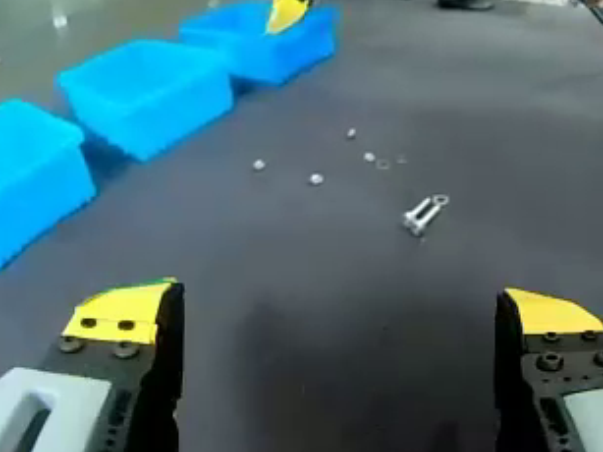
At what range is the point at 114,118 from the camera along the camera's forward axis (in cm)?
29.2

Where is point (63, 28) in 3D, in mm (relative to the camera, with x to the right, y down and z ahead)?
(-360, -259, 489)

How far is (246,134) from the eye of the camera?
329 millimetres

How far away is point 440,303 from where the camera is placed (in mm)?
190

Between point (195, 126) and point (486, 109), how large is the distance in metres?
0.250

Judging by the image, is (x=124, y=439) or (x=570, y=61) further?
(x=570, y=61)

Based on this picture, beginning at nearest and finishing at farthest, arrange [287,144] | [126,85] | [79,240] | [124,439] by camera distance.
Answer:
[124,439] → [79,240] → [287,144] → [126,85]

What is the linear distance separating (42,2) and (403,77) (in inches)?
19.77

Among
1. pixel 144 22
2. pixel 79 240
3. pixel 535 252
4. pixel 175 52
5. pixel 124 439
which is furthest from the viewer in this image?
pixel 144 22

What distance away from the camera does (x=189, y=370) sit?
17.8 centimetres

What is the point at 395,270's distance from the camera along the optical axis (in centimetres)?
21.0

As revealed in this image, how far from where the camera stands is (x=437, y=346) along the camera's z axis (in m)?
0.173

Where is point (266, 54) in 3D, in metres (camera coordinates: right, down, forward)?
(-0.036, -0.163, 0.376)

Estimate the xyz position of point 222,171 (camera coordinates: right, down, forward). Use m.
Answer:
(-0.056, -0.037, 0.294)

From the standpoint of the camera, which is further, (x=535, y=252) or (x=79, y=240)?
(x=79, y=240)

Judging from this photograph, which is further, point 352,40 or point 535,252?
point 352,40

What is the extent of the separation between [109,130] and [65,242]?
117 mm

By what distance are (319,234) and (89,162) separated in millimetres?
215

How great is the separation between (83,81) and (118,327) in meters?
0.377

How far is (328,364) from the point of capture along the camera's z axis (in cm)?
17.5

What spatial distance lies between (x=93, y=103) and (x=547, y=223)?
0.344m

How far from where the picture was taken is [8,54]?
0.435 meters

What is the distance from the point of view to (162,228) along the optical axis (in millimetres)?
252
